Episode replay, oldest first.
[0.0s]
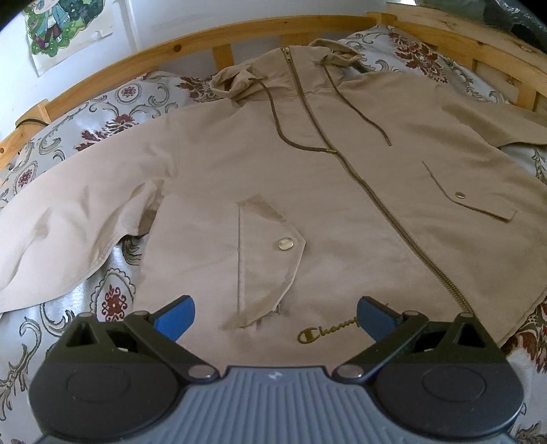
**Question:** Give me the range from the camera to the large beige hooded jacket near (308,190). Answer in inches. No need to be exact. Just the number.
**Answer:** 12

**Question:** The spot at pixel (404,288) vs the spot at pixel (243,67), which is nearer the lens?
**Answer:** spot at pixel (404,288)

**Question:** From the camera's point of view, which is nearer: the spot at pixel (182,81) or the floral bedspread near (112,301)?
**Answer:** floral bedspread near (112,301)

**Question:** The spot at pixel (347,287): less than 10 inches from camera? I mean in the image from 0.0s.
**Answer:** yes

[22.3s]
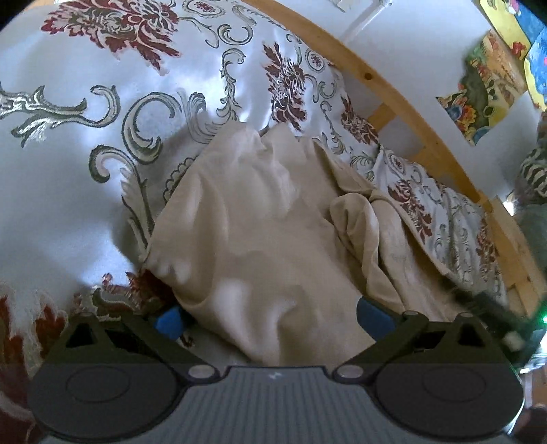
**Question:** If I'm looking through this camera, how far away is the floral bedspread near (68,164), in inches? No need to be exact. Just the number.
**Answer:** 3

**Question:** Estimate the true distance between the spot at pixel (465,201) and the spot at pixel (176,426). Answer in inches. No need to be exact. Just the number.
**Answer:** 33

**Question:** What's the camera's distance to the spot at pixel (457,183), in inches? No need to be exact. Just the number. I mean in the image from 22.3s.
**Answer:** 26

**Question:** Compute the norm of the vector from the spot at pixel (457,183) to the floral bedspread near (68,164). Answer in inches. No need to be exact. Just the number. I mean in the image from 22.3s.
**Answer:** 36

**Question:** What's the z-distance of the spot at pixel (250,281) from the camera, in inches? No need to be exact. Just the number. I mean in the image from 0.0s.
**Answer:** 9

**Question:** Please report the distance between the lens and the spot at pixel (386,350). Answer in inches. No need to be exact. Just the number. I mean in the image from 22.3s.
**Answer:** 3

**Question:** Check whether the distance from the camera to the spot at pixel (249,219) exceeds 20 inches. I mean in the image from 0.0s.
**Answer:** no

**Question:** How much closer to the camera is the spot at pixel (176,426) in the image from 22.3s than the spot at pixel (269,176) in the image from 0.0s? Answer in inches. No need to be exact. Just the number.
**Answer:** 11

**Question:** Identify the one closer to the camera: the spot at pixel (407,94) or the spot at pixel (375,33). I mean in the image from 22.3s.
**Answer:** spot at pixel (375,33)

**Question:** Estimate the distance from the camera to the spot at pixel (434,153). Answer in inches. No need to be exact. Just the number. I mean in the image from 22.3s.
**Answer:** 24

